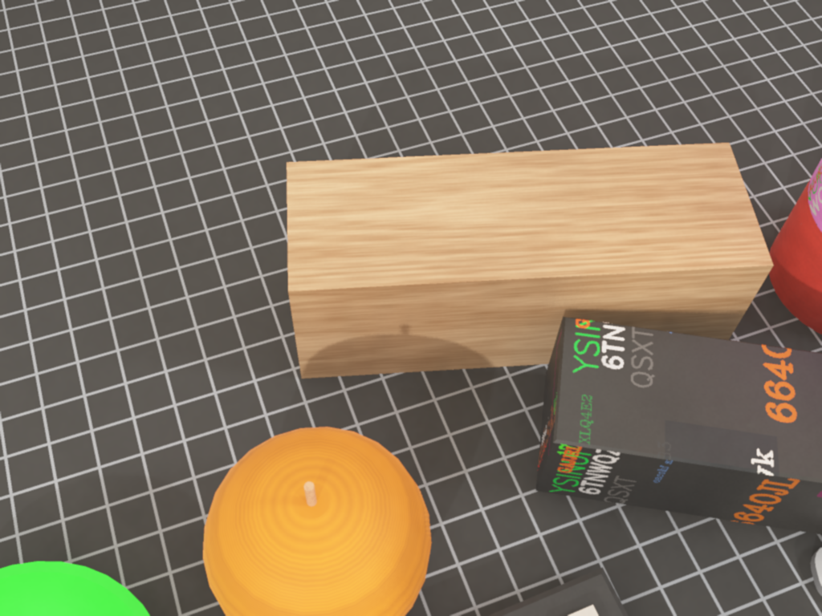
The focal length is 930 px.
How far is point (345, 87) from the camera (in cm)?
40.0
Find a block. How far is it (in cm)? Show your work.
Pixel: (513, 253)
Opposite edges: (288, 270), (766, 246)
Size in pixels = √((766 - 288)² + (270 - 246)²) = 479 px
Real size ≈ 14.8 cm
Distance = focal length · real size / size in pixels = 930 · 14.8 / 479 = 28.7 cm
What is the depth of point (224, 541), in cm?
24.0
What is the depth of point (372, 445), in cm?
25.7
